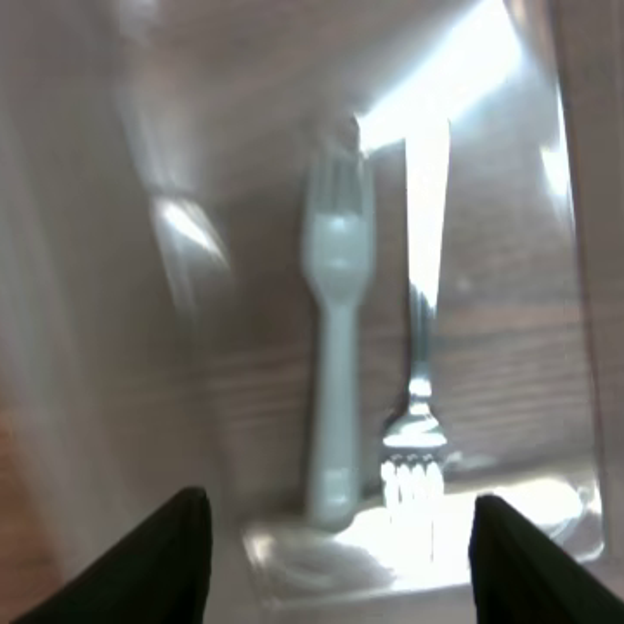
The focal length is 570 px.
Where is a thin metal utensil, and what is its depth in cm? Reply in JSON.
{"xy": [413, 442], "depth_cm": 24.8}
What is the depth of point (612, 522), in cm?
25.5
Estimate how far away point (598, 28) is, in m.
0.21
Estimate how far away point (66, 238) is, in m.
0.23
